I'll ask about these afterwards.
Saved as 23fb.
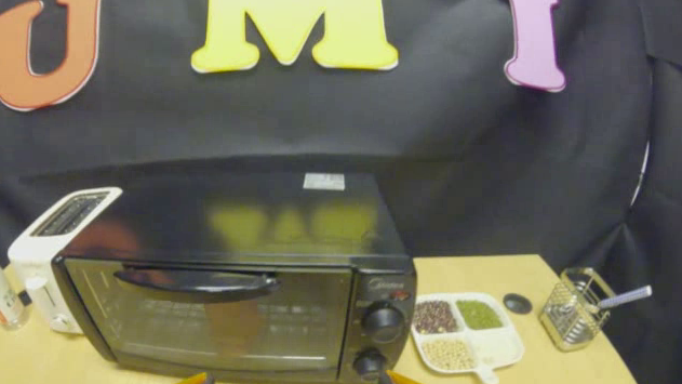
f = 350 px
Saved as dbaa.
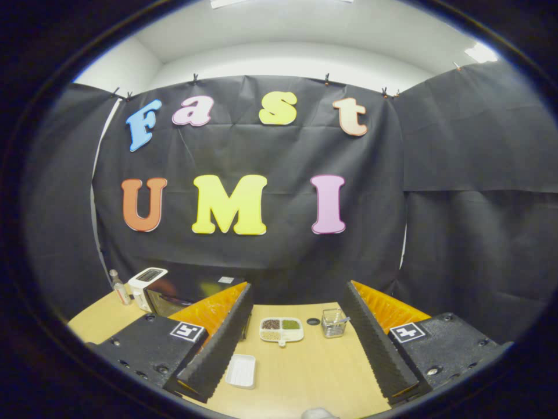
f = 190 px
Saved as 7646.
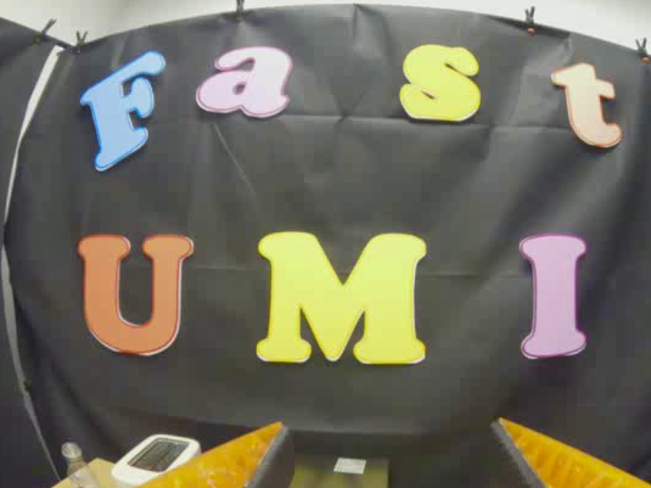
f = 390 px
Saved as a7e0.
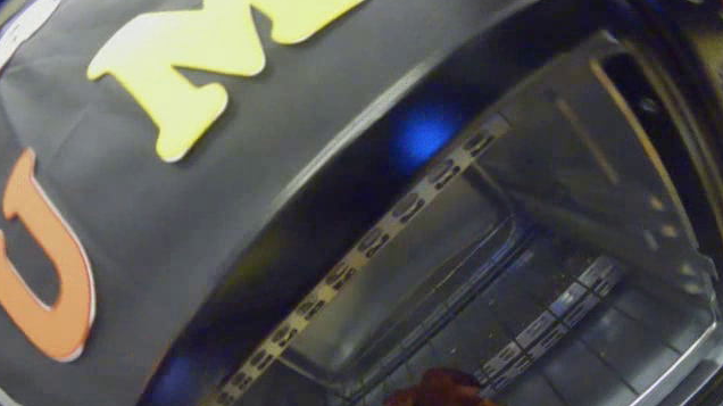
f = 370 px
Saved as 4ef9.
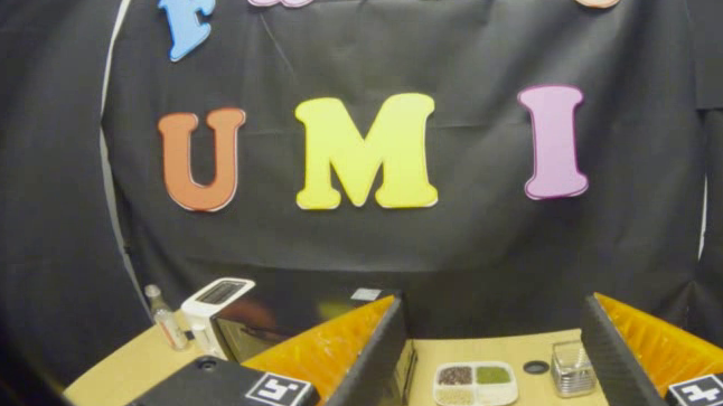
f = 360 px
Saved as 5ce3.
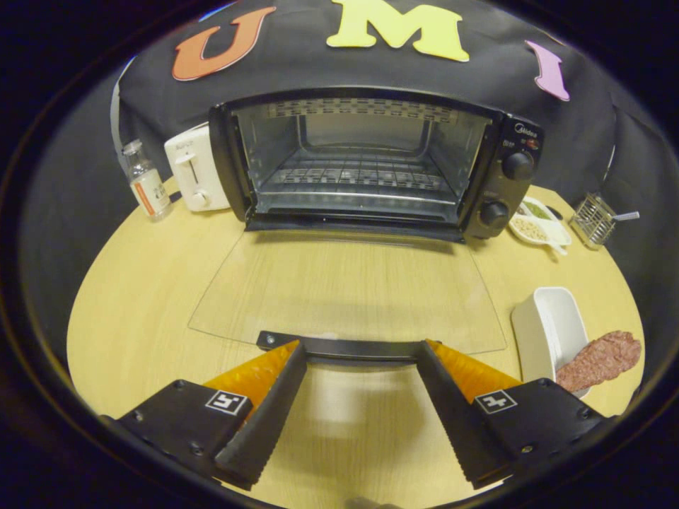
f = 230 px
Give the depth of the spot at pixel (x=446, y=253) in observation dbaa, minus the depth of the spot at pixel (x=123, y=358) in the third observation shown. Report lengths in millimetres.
-265
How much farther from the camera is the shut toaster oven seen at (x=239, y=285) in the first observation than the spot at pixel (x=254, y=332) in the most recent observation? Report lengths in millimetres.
57
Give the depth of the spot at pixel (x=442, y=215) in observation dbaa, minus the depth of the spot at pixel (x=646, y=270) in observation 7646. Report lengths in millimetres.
-107
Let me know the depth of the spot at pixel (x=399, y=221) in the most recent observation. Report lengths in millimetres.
263
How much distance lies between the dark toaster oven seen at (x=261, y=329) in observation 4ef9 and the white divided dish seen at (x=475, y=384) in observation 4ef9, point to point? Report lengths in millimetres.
412
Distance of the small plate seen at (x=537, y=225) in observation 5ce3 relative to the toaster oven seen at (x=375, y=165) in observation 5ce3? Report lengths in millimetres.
316
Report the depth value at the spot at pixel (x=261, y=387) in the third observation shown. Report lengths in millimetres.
778
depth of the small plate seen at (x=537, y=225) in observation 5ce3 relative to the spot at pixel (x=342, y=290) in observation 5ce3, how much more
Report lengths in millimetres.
55
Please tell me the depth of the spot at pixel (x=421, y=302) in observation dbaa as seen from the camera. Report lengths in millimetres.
597
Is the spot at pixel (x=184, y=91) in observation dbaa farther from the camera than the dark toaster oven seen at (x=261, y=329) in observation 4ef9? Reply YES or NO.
YES.
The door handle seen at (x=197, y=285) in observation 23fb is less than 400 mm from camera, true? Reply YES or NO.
YES.
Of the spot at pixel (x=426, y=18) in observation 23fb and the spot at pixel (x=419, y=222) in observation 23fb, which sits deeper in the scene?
spot at pixel (x=419, y=222) in observation 23fb
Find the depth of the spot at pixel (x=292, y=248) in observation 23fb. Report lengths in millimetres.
283
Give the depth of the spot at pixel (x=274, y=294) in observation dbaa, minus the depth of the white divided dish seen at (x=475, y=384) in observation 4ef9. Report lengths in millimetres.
223
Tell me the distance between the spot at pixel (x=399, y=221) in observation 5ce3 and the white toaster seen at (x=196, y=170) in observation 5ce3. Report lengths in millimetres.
309
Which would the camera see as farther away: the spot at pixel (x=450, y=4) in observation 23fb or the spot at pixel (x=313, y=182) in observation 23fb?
spot at pixel (x=450, y=4) in observation 23fb
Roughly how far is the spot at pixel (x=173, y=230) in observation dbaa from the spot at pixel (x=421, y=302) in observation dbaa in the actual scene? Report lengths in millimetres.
1294
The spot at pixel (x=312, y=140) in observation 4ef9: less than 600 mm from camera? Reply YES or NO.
NO.
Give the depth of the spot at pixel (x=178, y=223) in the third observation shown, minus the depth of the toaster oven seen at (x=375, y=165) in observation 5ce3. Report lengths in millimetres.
498
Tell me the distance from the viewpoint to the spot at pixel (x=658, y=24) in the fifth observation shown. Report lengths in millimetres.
595
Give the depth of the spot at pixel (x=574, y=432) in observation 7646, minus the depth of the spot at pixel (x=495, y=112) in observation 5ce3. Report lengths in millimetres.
534
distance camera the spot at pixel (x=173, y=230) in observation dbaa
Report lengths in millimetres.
813
